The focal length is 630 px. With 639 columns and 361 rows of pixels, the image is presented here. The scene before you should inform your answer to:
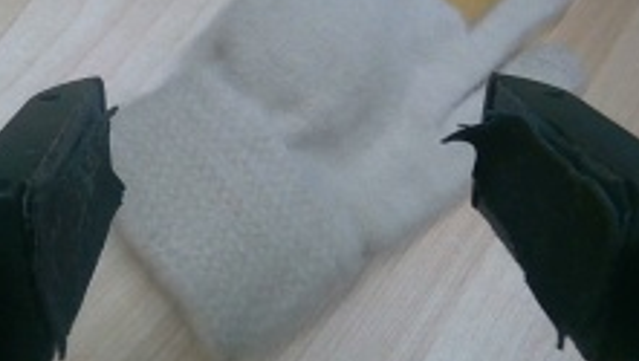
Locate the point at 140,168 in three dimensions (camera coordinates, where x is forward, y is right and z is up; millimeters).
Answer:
(168, -49, 3)

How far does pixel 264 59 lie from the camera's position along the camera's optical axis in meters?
0.177

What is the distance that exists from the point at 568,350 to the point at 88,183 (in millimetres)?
161

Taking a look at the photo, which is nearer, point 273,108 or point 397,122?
point 273,108

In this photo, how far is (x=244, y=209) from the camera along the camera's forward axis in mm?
171

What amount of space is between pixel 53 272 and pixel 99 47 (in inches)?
5.41

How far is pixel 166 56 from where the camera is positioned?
0.201 m

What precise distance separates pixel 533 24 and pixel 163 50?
139mm

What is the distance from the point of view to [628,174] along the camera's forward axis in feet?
0.256

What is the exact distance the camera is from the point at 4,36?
0.620ft

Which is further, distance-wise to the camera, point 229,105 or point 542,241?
point 229,105

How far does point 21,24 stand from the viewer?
0.630ft

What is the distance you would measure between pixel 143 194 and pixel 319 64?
6.3cm

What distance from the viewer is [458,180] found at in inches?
8.20

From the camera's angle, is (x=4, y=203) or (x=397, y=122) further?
(x=397, y=122)

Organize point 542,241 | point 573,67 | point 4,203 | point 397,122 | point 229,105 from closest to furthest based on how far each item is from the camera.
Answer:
point 4,203, point 542,241, point 229,105, point 397,122, point 573,67

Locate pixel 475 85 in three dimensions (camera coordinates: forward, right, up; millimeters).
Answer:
(221, 53, 33)

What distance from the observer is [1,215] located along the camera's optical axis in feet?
0.224

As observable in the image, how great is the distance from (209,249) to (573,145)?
104 mm

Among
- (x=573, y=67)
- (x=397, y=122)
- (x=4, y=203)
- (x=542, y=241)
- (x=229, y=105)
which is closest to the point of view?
(x=4, y=203)

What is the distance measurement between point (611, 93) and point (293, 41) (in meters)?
0.132

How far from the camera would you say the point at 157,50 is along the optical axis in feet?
0.660

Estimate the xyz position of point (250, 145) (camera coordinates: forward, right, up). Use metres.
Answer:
(0.175, -0.020, 0.010)
